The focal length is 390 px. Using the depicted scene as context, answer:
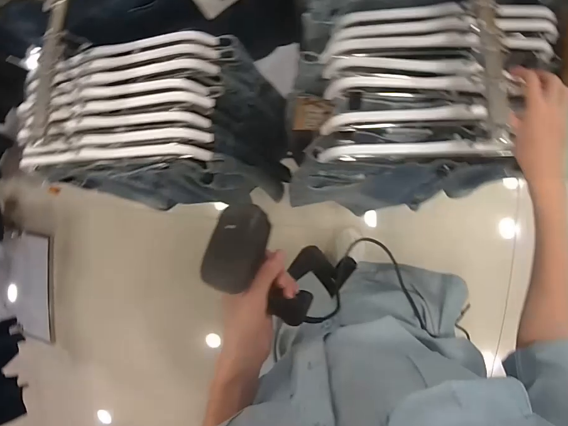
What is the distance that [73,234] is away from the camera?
5.719 feet

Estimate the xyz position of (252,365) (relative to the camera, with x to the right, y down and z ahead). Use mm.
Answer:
(-35, 169, 405)

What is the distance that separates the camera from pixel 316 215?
1.627 metres

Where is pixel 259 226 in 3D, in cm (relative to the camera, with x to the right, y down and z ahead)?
(-2.5, 1.4, 39.8)

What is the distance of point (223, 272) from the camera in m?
0.406

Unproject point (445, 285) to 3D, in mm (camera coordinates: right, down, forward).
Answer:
(231, 107, 519)

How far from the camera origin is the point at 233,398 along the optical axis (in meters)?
0.406

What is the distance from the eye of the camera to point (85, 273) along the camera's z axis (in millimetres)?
1782

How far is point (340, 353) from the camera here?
14.35 inches

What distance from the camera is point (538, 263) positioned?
39.5 centimetres

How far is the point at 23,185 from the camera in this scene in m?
1.862

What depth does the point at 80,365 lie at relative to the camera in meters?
1.784
